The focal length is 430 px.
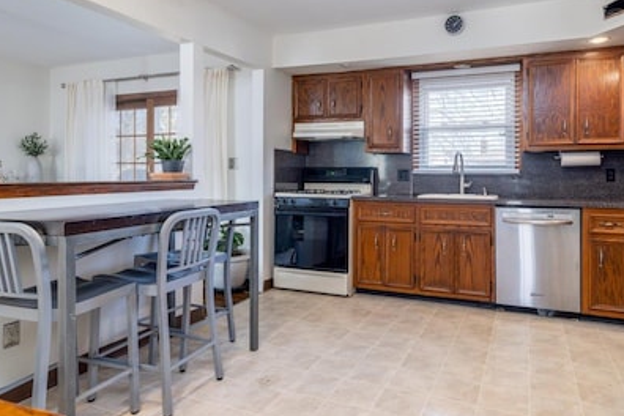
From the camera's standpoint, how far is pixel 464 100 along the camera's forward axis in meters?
3.90

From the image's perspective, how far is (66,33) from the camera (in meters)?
4.36

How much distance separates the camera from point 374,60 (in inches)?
149

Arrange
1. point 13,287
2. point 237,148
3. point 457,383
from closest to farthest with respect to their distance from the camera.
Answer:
point 13,287 → point 457,383 → point 237,148

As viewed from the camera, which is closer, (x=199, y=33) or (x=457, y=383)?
(x=457, y=383)

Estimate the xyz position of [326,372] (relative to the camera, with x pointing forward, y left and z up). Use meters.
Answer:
(2.52, -0.10, -0.93)

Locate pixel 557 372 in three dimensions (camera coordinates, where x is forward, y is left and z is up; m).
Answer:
(2.36, -1.40, -0.93)

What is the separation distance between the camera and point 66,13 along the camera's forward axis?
3.78 metres

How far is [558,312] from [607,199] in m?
1.07

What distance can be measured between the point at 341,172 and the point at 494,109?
1.61m

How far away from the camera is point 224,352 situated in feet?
9.42

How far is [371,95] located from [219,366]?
2.74m

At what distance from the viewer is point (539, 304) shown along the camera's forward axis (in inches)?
128

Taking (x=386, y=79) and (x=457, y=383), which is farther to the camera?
(x=386, y=79)

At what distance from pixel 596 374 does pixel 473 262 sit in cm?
128

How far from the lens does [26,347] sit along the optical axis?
95.6 inches

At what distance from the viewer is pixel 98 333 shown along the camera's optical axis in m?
2.57

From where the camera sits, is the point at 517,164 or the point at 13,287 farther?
the point at 517,164

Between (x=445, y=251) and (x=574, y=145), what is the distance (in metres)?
1.38

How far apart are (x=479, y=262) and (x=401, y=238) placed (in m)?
0.70

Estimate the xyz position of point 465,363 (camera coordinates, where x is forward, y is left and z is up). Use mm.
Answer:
(2545, -932, -923)

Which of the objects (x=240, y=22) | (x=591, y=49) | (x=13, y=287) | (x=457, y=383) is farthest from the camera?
(x=240, y=22)

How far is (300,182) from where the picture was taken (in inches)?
182
